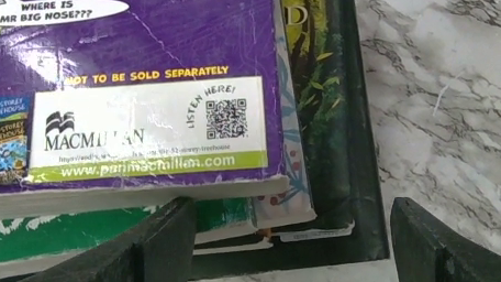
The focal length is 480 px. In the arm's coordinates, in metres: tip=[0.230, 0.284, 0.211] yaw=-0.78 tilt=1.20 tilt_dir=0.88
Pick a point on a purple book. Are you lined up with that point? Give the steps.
Purple book: at (60, 30)
Spot straight below the gripper: (290, 205)
Offset right in the picture ≈ -0.063 m
Offset up in the picture ≈ 0.051 m
Picture right, in the arm's axes = (cos(yaw), sin(yaw)) = (cos(-0.78), sin(-0.78)) = (0.711, -0.703)
Picture up, in the arm's axes = (-sin(yaw), cos(yaw)) = (0.703, 0.711)
Move = offset right * picture right + offset up * picture up = -0.063 * (0.711, -0.703) + 0.051 * (0.703, 0.711) = (-0.009, 0.081) m
Target = tip + move = (0.230, 0.284) + (-0.009, 0.081) = (0.221, 0.365) m
Distance to move = sqrt((-0.009)^2 + 0.081^2) = 0.081 m
Lined up (within 0.02 m)? 0.081 >= 0.02, so no
